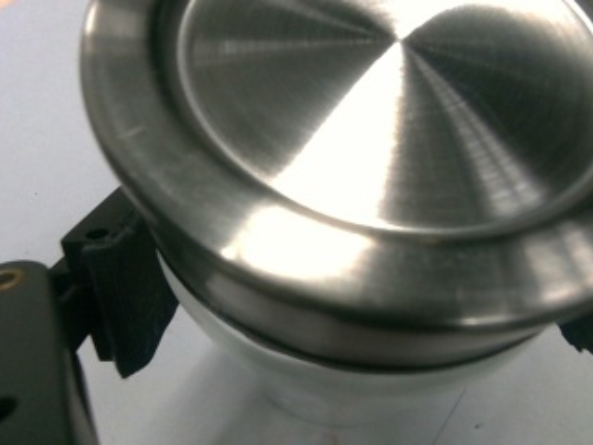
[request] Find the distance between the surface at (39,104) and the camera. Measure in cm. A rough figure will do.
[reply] 20
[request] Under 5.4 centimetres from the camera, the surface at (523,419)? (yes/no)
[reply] No
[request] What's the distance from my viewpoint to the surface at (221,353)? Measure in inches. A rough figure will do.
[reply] 5
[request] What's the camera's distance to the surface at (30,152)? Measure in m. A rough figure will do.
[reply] 0.18
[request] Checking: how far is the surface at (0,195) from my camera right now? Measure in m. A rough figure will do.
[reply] 0.17
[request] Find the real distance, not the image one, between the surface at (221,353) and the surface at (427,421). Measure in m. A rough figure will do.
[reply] 0.07
